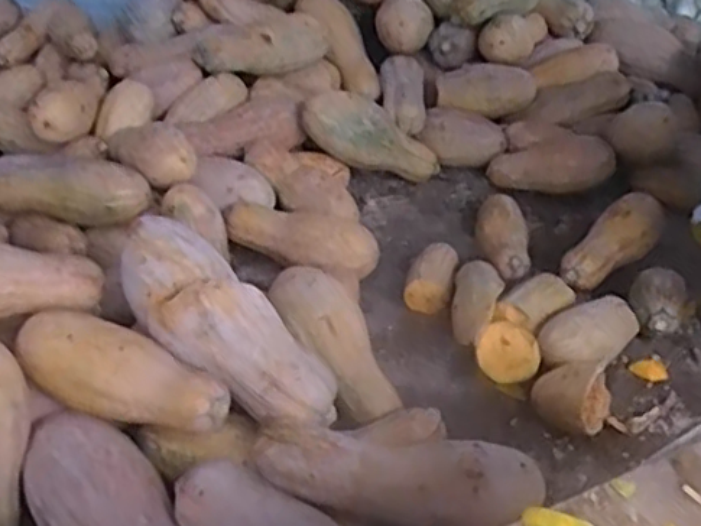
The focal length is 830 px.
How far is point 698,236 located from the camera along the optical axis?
5.546 feet

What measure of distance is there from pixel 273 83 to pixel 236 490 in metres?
1.268

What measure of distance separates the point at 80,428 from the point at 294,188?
76.5 cm

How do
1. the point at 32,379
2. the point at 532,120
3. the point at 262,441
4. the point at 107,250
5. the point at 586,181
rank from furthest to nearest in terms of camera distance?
the point at 532,120, the point at 586,181, the point at 107,250, the point at 32,379, the point at 262,441

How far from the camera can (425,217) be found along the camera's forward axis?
1868 millimetres

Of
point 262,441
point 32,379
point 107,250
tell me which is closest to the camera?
point 262,441

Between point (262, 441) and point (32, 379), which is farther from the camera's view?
point (32, 379)

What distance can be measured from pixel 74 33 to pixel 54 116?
32.3cm

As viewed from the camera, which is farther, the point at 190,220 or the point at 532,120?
the point at 532,120

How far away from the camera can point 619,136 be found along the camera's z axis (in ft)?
6.126

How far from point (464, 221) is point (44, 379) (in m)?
1.052

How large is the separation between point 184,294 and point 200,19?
3.764 feet

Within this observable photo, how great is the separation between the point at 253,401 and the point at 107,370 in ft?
0.634

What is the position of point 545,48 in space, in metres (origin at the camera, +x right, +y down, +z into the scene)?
(0.519, -0.571, 2.207)

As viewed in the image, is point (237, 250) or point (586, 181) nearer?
point (237, 250)

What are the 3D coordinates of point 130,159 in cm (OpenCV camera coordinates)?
(-44.4, -20.9, 167.3)

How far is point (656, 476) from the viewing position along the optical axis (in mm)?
667

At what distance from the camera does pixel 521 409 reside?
1.302 metres

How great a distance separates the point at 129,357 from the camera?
1080 mm

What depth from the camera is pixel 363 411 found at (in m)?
1.213

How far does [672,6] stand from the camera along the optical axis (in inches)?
99.98

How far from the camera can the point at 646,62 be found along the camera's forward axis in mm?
2276

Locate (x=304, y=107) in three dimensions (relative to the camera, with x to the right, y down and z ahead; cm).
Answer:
(-10.2, -34.2, 182.5)
